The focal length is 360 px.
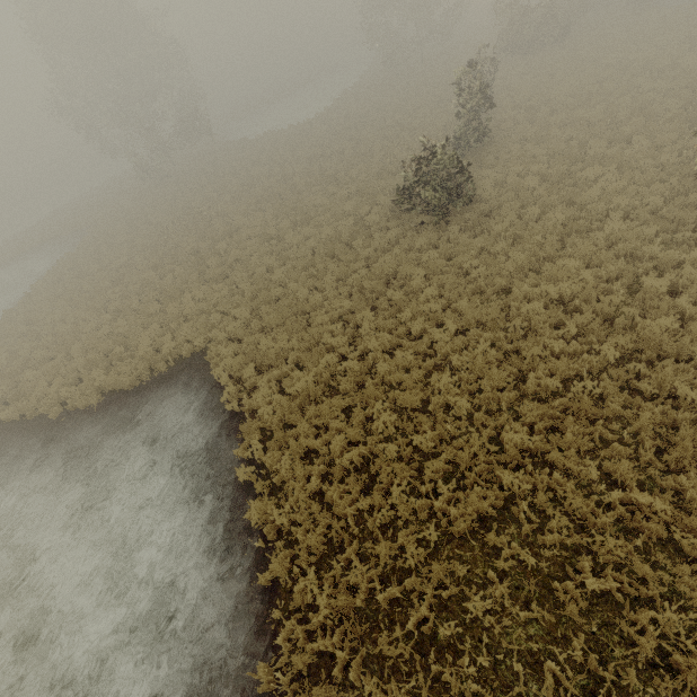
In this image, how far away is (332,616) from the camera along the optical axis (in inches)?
245

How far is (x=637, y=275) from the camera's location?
10094 mm

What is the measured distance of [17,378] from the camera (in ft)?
53.8

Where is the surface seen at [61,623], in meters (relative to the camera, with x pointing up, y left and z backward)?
(-6.39, 6.68, -8.29)

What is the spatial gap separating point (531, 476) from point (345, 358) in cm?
599

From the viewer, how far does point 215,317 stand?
48.4 ft

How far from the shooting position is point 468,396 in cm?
865

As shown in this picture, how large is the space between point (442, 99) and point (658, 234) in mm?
22539

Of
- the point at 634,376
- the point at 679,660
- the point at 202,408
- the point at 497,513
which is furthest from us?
the point at 202,408

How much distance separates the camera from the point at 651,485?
652 cm

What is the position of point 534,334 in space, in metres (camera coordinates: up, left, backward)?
(0.34, -4.57, -8.95)

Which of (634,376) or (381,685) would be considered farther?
(634,376)

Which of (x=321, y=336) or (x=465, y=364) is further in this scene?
(x=321, y=336)

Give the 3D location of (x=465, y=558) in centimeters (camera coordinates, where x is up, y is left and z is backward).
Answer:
(-384, -212, -657)

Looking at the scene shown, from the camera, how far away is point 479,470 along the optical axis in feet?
24.5

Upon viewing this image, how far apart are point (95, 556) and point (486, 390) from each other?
10.8 metres

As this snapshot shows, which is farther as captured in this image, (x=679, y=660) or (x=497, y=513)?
(x=497, y=513)

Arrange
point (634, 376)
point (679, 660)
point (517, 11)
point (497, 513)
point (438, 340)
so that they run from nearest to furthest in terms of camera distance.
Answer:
point (679, 660) → point (497, 513) → point (634, 376) → point (438, 340) → point (517, 11)

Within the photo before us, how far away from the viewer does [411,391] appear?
29.2 feet

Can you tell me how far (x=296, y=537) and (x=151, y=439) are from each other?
654 centimetres
